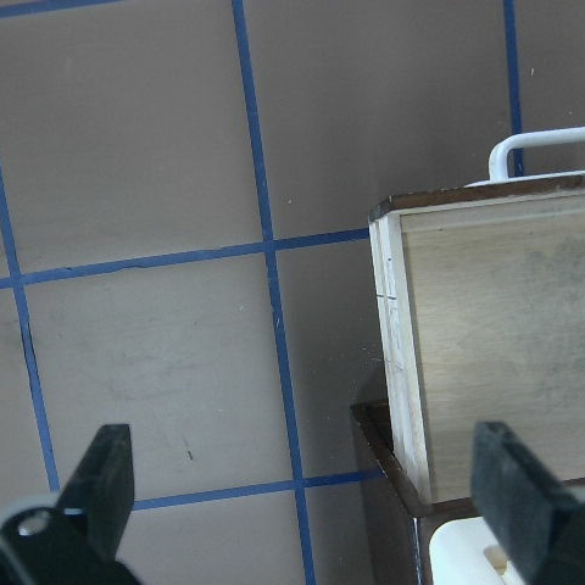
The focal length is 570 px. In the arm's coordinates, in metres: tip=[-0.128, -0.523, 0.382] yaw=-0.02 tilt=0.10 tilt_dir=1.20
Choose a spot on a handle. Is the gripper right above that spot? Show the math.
Handle: pixel (552, 137)
Going straight down, the gripper lands at: (268, 285)
Gap right in the picture ≈ 0.189 m
Gap up in the picture ≈ 0.114 m
Picture right, in the arm's axes = (cos(yaw), sin(yaw)) = (cos(-0.02), sin(-0.02)) = (1.000, -0.020)
Picture up, in the arm's axes = (-sin(yaw), cos(yaw)) = (0.020, 1.000)
Move = gap right · picture right + gap up · picture up = 0.189 · (1.000, -0.020) + 0.114 · (0.020, 1.000) = (0.191, 0.110) m
Goal = tip + move = (-0.128, -0.523) + (0.191, 0.110) = (0.063, -0.413) m
Length of the move = √(0.191² + 0.110²) = 0.220 m
Lined up (within 0.02 m)? 0.220 ≥ 0.02, so no
